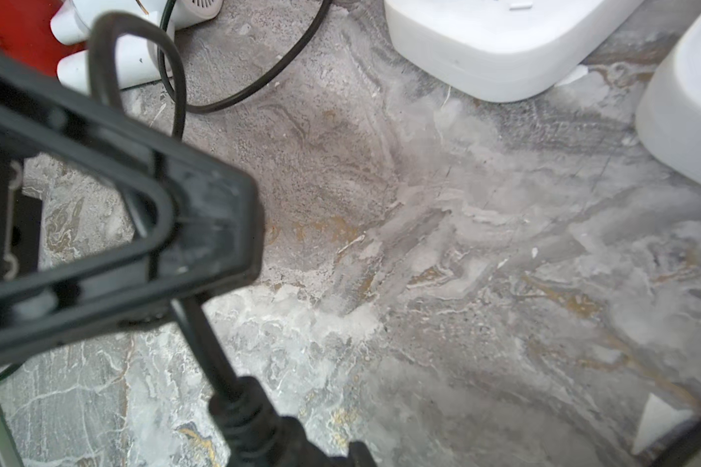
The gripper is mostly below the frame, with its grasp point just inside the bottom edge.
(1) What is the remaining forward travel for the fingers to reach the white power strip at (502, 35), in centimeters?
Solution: Approx. 9.6 centimeters
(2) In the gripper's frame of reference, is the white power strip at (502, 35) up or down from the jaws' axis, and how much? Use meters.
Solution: Up by 0.107 meters
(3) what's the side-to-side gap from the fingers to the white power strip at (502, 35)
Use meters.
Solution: Right by 0.078 meters
